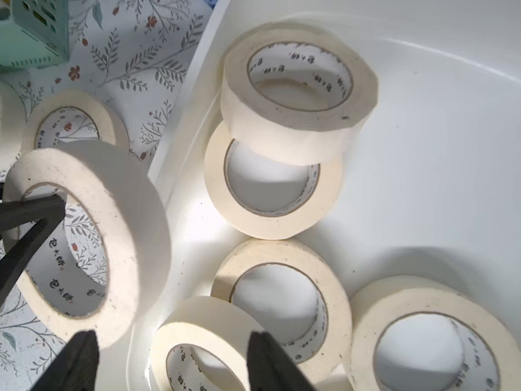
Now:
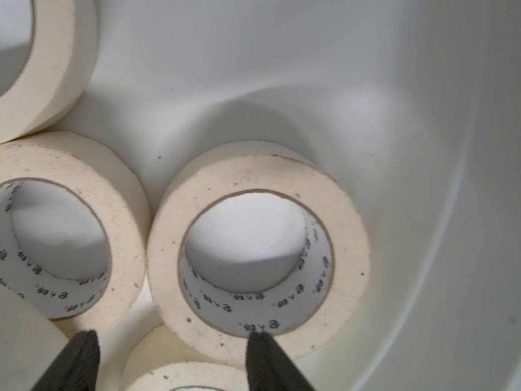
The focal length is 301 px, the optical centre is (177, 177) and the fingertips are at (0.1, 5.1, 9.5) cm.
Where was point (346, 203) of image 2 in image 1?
[511, 342]
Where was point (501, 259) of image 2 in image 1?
out of view
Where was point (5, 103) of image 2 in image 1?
[286, 219]
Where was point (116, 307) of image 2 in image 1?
[321, 368]
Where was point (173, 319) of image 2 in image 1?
out of view
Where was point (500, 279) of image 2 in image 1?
out of view
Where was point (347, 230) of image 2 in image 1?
[512, 361]
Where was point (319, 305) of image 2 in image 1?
out of view
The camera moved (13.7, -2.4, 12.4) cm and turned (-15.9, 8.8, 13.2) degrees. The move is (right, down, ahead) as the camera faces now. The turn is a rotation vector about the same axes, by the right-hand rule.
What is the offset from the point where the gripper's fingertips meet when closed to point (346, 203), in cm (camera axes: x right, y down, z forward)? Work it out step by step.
Same point in image 1: (511, 342)
Lens distortion: small
Without the rotation = (511, 342) rotated by (15.9, -8.8, -13.2) degrees = (419, 174)
Shift in x = 419 - 346 = 73 px
Pixels from centre = 419 - 177 = 242 px
Depth = (focal length × move right - pixels from centre × move ahead) / shift = (301 × 13.7 - 242 × 12.4) / 73 = (4123.7 - 3000.8) / 73 = 1122.9 / 73 = 15.4 cm
Right of the camera = (x - centre x) × depth / focal length = (346 - 177) × 15.4 / 301 = 8.6 cm
Down from the camera = (y - centre y) × depth / focal length = (203 - 177) × 15.4 / 301 = 1.3 cm
Offset = (right, down, depth) - fingertips = (8.6, 1.3, 15.4) - (0.1, 5.1, 9.5) = (8.5, -3.8, 5.9) cm
Would the fingertips close on that exact spot? no
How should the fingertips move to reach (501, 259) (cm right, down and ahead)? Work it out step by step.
Same point in image 1: out of view, so can't triangulate
Estimated depth ≈ 11.0 cm
Right of the camera ≈ 11.9 cm
Down from the camera ≈ 2.8 cm
Offset = (right, down, depth) - fingertips = (11.9, 2.8, 11.0) - (0.1, 5.1, 9.5) = (11.8, -2.3, 1.5) cm
Would the fingertips close on that exact spot? no
